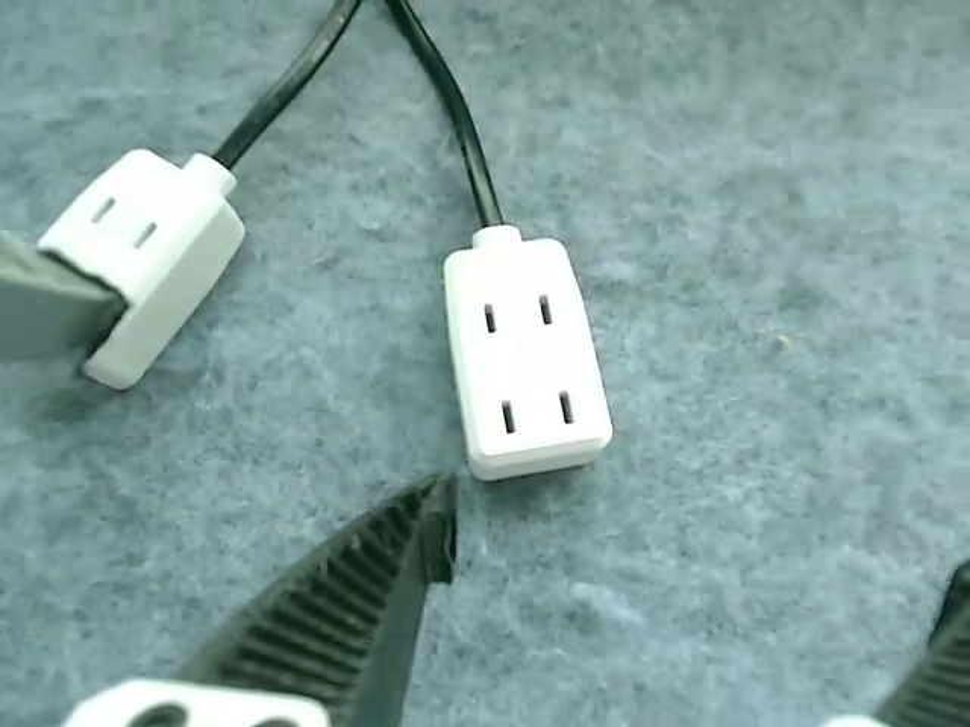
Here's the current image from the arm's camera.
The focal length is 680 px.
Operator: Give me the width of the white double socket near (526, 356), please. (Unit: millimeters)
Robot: My estimate is 30 millimeters.
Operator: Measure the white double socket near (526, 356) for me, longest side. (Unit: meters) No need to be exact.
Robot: Roughly 0.06 meters.
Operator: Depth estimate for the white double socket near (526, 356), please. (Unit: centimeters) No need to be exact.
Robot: 14 centimeters.
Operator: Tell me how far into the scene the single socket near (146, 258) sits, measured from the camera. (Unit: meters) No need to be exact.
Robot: Looks like 0.15 meters.
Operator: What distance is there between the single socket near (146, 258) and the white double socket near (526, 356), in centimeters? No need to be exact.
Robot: About 8 centimeters.
